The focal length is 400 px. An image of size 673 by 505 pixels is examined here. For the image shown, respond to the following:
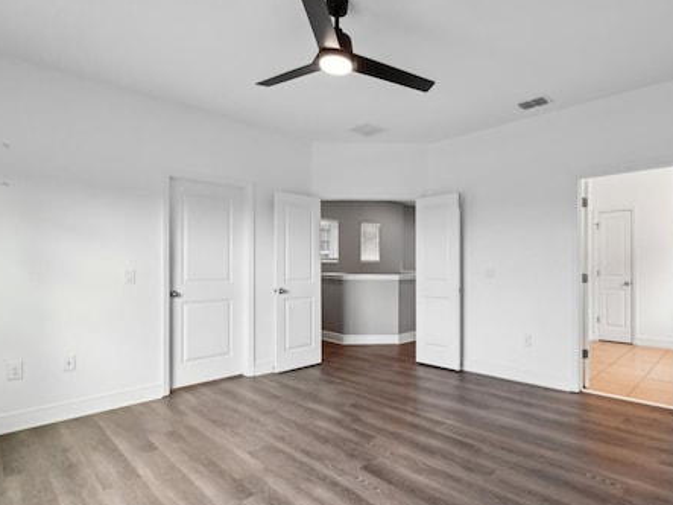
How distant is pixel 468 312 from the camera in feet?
14.8

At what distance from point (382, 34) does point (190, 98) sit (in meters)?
2.08

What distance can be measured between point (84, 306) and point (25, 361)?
0.54 meters

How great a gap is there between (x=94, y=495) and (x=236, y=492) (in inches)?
29.5

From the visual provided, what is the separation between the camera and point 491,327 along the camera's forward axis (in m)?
4.26

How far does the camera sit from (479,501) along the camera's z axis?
1908 millimetres

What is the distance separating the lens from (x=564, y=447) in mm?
2400

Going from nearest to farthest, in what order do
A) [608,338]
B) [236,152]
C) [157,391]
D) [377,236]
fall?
[157,391]
[236,152]
[608,338]
[377,236]

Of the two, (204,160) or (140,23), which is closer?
(140,23)

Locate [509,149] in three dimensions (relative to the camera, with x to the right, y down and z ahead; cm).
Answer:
(189, -110, 421)

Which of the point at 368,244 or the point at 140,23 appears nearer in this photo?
the point at 140,23

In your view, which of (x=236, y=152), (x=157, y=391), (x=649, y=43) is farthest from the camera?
(x=236, y=152)

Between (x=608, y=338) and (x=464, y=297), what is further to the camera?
(x=608, y=338)

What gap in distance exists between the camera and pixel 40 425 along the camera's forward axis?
3.37 m

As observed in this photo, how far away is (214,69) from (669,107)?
12.1 feet

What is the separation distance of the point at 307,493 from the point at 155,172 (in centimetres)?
318

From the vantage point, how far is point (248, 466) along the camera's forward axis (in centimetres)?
246

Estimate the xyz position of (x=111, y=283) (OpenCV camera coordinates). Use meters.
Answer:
(-1.90, 0.29, 3.78)

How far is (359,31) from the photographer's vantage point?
277 cm

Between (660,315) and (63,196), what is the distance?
7.14m

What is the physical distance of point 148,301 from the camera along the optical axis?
396 cm

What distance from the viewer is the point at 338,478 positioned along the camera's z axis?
7.34 ft

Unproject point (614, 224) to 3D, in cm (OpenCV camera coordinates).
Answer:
(434, -44, 578)
